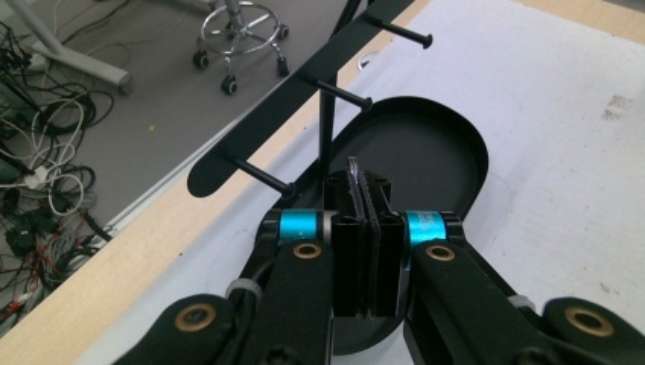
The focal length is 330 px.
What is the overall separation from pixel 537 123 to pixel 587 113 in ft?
0.225

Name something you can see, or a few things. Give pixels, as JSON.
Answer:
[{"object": "thin metal ring", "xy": [353, 172]}]

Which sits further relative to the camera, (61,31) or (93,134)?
(61,31)

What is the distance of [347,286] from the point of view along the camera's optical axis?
0.085 meters

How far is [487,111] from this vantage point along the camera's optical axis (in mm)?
413

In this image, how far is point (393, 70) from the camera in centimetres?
45.5

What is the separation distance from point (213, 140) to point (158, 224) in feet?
3.159

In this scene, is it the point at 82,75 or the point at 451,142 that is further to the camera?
the point at 82,75

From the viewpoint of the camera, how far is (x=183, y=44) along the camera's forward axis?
1.557m

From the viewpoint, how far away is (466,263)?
0.068 metres

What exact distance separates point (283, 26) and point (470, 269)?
1.581 metres

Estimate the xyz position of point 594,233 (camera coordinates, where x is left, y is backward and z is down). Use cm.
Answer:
(-27.1, -32.7, 5.1)

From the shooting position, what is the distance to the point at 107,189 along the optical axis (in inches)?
46.28

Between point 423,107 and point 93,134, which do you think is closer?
point 423,107

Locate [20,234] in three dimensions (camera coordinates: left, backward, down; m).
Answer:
(0.967, -1.048, 0.167)

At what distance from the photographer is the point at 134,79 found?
145.0 centimetres

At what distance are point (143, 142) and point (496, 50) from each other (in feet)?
4.082

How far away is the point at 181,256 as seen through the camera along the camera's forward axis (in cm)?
32.3
